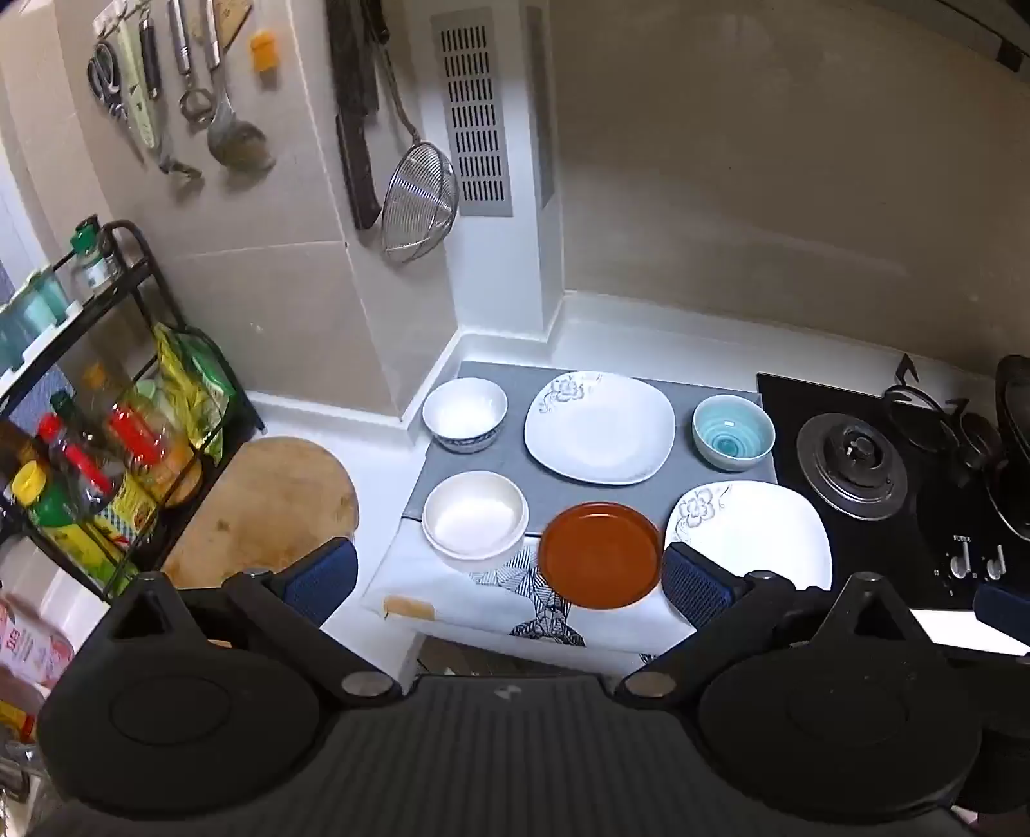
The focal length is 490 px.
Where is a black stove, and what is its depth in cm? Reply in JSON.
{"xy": [895, 512], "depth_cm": 54.1}
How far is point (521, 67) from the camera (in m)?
0.475
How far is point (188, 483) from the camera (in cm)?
62.0
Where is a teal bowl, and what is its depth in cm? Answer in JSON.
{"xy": [734, 434], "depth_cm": 65.9}
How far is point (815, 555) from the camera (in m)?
0.489
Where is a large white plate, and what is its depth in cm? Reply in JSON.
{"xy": [606, 428], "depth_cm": 68.5}
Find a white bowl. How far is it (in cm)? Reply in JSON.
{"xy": [463, 411], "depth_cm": 68.3}
